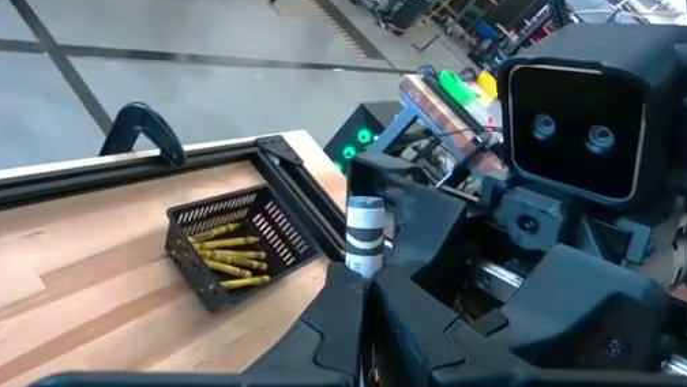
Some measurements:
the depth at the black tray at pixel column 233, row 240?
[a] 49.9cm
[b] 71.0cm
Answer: [a] 49.9cm
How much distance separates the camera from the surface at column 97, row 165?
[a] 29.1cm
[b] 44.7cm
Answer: [b] 44.7cm
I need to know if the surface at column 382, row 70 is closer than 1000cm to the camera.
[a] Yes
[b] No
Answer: [a] Yes
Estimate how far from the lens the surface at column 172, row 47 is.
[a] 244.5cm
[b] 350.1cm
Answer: [a] 244.5cm
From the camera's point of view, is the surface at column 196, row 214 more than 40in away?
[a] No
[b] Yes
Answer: [a] No
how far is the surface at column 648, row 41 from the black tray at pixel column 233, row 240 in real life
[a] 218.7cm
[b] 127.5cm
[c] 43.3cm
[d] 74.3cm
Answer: [c] 43.3cm
